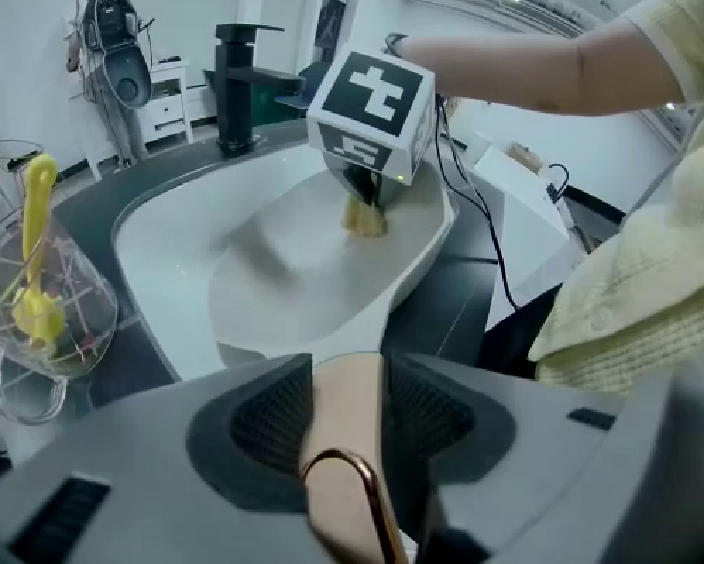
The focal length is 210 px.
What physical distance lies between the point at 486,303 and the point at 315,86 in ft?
7.823

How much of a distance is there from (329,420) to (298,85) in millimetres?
295

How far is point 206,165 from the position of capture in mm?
233

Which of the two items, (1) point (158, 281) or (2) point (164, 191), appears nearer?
(1) point (158, 281)

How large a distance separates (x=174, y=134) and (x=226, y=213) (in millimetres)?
2506

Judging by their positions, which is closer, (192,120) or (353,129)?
(353,129)

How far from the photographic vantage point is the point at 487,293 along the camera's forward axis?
8.78 inches

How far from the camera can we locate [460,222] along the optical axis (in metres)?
0.295

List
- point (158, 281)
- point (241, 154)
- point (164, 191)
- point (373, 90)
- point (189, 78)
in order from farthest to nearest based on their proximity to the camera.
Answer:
point (189, 78) > point (241, 154) > point (164, 191) > point (158, 281) > point (373, 90)

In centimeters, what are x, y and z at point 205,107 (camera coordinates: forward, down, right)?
(166.6, -198.8, -174.1)

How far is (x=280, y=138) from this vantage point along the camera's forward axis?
315mm

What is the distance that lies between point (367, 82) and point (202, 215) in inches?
9.67

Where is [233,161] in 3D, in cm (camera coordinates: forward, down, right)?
(25.6, -17.4, -17.6)

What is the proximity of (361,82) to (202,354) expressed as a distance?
22.9 centimetres

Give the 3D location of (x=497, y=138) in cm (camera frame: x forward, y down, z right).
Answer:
(217.9, -189.1, 203.1)

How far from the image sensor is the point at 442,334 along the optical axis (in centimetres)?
18.3

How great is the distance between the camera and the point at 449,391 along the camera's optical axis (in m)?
0.061

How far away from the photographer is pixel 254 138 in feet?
0.946

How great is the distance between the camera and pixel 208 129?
1.748 metres

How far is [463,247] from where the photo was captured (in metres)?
0.260

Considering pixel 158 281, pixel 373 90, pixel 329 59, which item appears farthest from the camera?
pixel 329 59

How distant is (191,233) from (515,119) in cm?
363.1

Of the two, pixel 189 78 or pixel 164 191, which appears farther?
pixel 189 78
